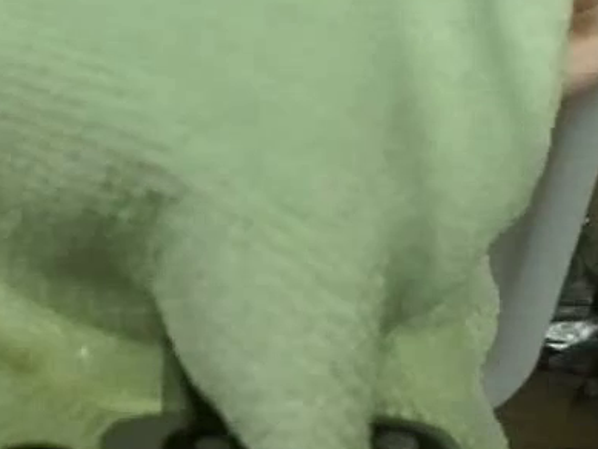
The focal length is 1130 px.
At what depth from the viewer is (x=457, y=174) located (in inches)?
5.81

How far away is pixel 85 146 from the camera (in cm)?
13.4

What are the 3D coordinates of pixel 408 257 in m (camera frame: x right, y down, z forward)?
(0.013, 0.004, 0.144)

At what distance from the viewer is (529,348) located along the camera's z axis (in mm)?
392

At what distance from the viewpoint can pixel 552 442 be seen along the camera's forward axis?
85.5cm

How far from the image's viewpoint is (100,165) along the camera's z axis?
0.134 m

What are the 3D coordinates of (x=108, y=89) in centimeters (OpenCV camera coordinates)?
(-2.3, -1.6, 13.5)

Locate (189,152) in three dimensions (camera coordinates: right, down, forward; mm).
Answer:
(-13, -8, 134)

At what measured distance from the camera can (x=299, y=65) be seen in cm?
14.1

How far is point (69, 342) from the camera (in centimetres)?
15.4

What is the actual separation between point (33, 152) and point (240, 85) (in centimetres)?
2.6

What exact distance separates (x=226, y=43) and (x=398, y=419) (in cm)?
5.0

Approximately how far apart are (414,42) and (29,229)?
0.175ft

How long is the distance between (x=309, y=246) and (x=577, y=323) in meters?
0.684

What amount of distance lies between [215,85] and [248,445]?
43mm

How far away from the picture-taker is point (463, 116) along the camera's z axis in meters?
0.149

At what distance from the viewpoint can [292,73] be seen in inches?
5.53
